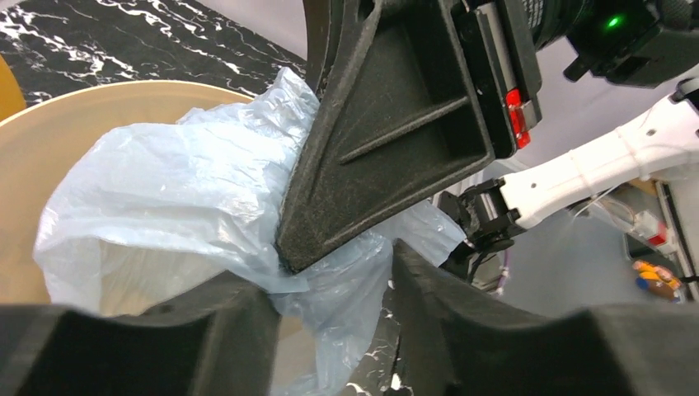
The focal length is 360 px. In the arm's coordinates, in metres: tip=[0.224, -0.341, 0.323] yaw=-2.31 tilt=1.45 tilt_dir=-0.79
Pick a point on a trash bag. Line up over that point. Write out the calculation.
Trash bag: at (161, 214)
Where the gripper would land: (337, 243)
Error right in the image ≈ -0.065 m
Error up in the image ≈ -0.010 m, after correcting for the viewing angle (in raw pixels, the point is above the landing spot)
Image right, in the arm's axes = (cos(yaw), sin(yaw)) = (cos(-2.31), sin(-2.31)) = (-0.674, -0.739)
Image up, in the arm's axes = (-sin(yaw), cos(yaw)) = (0.739, -0.674)
Move = error right × image right + error up × image up = -0.065 × (-0.674, -0.739) + (-0.010) × (0.739, -0.674) = (0.036, 0.055) m
New position = tip + move = (0.224, -0.341) + (0.036, 0.055) = (0.260, -0.286) m
Distance to move = √(0.036² + 0.055²) = 0.066 m
Lined up before moving (within 0.02 m)? 0.066 ≥ 0.02, so no
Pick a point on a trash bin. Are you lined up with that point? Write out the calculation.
Trash bin: at (49, 134)
Where the gripper would land: (337, 243)
Error right in the image ≈ -0.158 m
Error up in the image ≈ 0.087 m
Image right, in the arm's axes = (cos(yaw), sin(yaw)) = (cos(-2.31), sin(-2.31)) = (-0.674, -0.739)
Image up, in the arm's axes = (-sin(yaw), cos(yaw)) = (0.739, -0.674)
Move = error right × image right + error up × image up = -0.158 × (-0.674, -0.739) + 0.087 × (0.739, -0.674) = (0.171, 0.058) m
New position = tip + move = (0.224, -0.341) + (0.171, 0.058) = (0.395, -0.283) m
Distance to move = √(0.171² + 0.058²) = 0.181 m
Lined up (within 0.02 m)? 0.181 ≥ 0.02, so no
